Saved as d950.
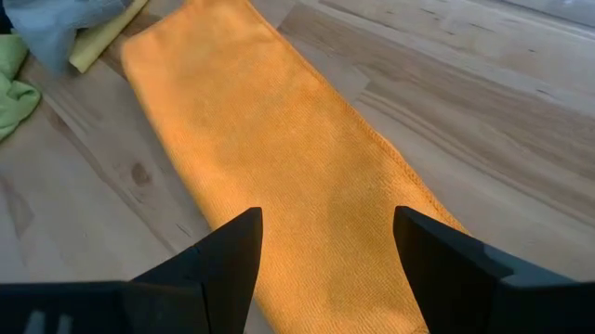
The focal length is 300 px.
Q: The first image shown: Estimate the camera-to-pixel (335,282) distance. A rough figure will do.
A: Somewhere near 8 in.
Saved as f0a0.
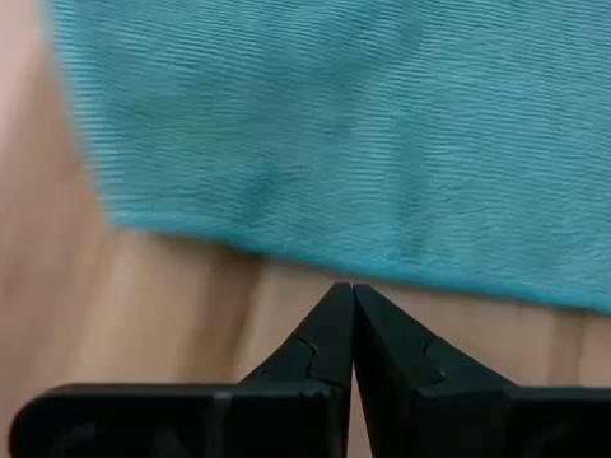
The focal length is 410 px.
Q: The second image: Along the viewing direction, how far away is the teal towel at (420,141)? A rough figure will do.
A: 5 in.
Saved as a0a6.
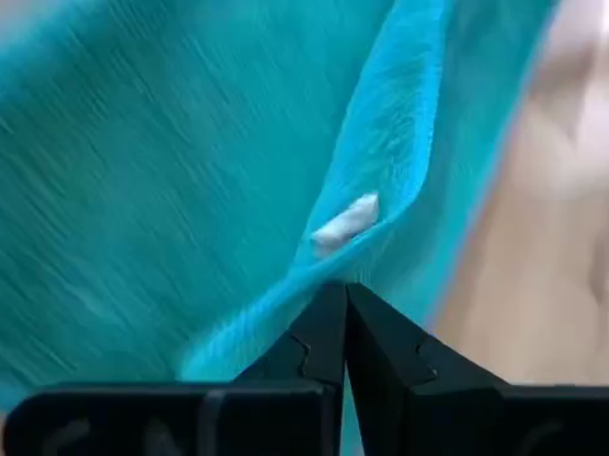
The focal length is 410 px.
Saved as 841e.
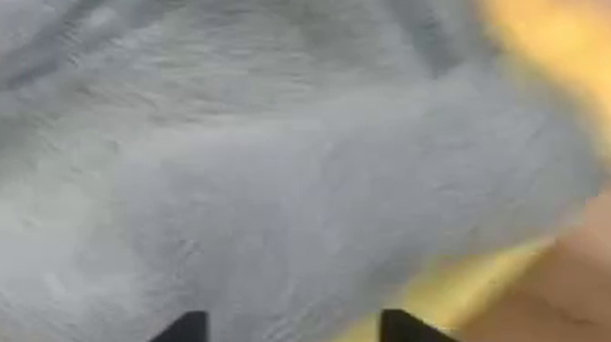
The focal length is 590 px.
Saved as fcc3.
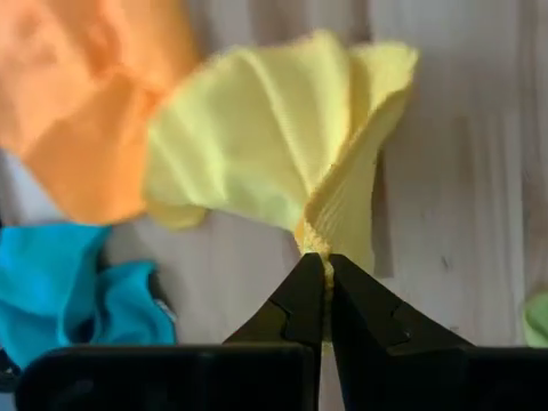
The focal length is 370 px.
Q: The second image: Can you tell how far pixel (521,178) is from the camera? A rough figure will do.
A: Maybe 5 in.
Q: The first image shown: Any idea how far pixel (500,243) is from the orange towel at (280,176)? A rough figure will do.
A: Around 6 in.
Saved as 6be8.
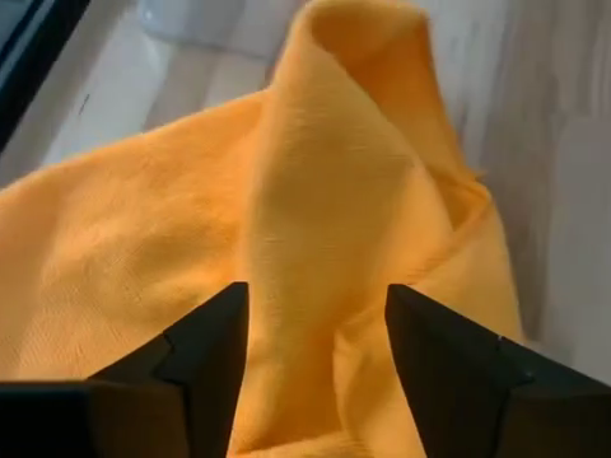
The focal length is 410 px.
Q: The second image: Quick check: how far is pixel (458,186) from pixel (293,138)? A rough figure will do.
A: roughly 2 in
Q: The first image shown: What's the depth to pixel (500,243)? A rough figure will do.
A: Pixel (500,243) sits about 7 in away.
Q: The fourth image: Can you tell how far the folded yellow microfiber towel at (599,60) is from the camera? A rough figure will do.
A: It's 6 in away.
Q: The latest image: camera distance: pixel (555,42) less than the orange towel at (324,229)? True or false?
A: False.
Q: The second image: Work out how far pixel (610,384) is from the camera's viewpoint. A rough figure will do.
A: Around 5 in.
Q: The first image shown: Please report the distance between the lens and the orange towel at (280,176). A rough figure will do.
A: 10 in, roughly.
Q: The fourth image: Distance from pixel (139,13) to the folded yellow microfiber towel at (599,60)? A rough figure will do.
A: Close to 5 in.
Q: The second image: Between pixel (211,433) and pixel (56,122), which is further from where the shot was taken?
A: I'd go with pixel (56,122).
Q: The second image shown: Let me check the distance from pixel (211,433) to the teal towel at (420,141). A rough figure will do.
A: About 4 in.
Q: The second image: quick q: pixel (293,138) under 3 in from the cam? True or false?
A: False.
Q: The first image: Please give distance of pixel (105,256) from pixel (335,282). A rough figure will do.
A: It comes to 9 in.
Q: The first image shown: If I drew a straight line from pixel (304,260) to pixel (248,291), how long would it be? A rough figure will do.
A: About 5 in, straight-line.
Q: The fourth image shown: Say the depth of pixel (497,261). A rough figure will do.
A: It's roughly 6 in from the lens.
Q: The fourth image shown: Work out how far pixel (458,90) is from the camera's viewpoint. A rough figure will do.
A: Pixel (458,90) sits about 6 in away.
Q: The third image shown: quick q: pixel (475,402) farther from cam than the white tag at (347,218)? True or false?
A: False.
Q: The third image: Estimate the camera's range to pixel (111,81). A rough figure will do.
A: I'd estimate 4 in.
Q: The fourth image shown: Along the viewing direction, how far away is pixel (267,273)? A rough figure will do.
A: It's roughly 6 in from the lens.
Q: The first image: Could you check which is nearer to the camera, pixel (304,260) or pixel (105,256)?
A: Pixel (304,260).
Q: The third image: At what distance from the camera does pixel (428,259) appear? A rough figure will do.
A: I'd say 6 in.
